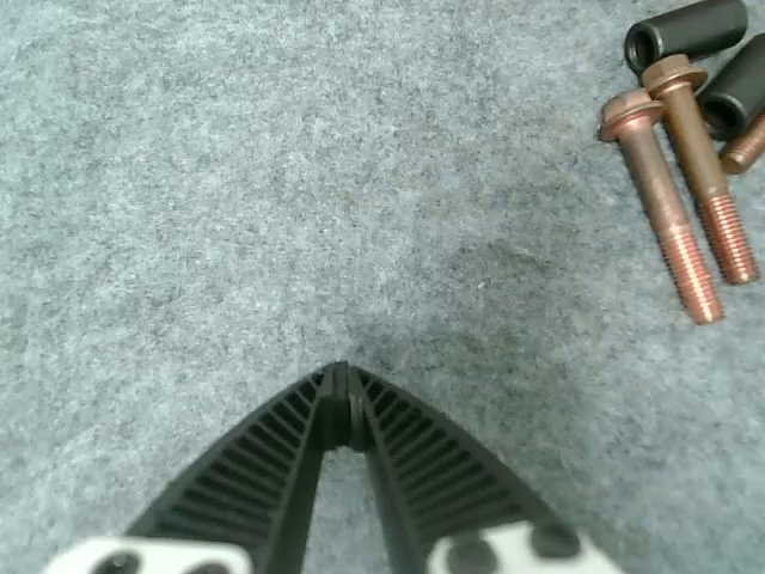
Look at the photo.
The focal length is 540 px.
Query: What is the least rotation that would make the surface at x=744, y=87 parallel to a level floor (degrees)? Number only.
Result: 6
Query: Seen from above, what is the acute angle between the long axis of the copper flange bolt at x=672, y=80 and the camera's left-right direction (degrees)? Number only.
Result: 74
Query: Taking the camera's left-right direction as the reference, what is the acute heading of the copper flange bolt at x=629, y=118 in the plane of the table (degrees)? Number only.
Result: 72
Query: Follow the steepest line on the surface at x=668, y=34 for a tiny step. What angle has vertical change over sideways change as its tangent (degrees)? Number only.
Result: 7
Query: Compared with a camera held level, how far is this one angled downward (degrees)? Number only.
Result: 73
